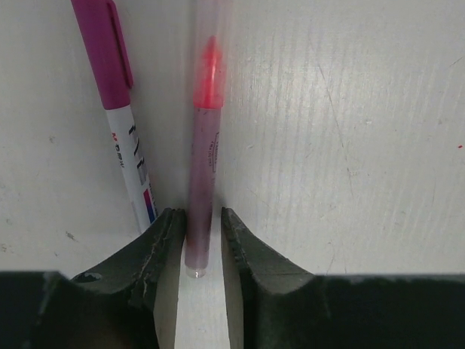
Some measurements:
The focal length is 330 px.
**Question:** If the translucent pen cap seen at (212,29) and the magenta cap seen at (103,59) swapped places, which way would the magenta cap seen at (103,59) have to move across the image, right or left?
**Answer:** Right

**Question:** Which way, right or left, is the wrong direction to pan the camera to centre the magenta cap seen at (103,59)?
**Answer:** Right

